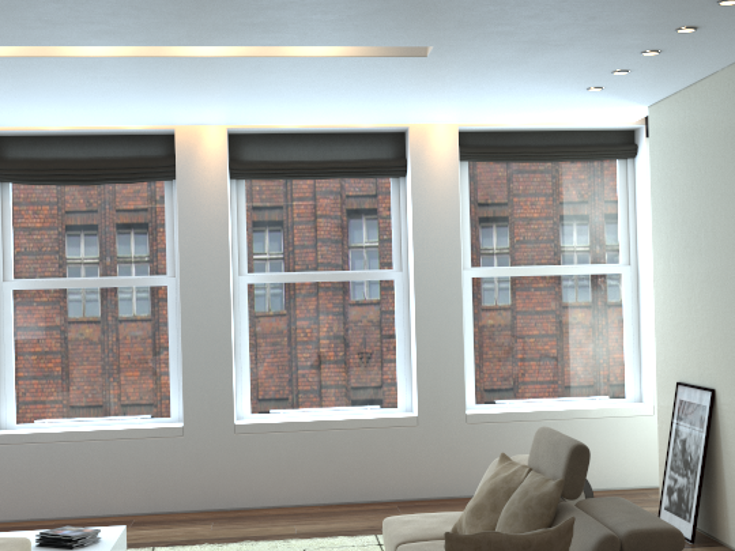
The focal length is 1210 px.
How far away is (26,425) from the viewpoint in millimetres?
9754

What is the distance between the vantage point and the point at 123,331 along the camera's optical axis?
32.3ft

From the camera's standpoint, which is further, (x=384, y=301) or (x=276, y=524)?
(x=384, y=301)

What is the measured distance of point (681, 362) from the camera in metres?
8.27

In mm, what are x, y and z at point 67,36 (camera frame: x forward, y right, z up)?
(6177, -1499, 1200)

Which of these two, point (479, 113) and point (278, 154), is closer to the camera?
point (479, 113)

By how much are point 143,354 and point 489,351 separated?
2823mm

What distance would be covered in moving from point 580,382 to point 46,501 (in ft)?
14.4

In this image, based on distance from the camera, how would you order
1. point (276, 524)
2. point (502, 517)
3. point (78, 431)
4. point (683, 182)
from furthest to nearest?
point (78, 431)
point (276, 524)
point (683, 182)
point (502, 517)

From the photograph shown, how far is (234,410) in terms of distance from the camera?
31.5ft

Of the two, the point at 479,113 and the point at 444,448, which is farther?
the point at 444,448

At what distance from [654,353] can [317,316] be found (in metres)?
2.79

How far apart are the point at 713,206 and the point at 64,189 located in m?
5.16

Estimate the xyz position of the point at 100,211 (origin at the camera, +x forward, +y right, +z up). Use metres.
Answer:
(9.87, -2.14, 0.51)

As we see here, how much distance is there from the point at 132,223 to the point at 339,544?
11.1ft

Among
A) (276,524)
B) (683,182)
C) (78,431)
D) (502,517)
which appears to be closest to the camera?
(502,517)

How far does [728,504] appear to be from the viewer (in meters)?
7.44

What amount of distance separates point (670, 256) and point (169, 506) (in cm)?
430

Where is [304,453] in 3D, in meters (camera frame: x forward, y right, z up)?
(9.59, -0.50, -1.41)

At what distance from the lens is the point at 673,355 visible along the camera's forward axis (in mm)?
8441

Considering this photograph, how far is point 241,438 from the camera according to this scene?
9.56m

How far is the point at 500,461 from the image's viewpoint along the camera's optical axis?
633 cm

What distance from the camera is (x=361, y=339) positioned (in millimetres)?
9978
